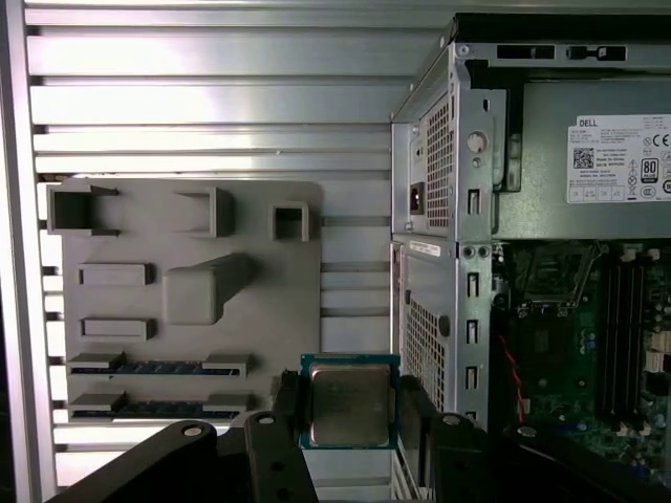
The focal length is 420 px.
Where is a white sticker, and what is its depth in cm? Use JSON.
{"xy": [619, 162], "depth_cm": 20.4}
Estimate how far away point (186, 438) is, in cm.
9.6
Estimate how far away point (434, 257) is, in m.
0.225
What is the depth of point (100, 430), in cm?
36.7
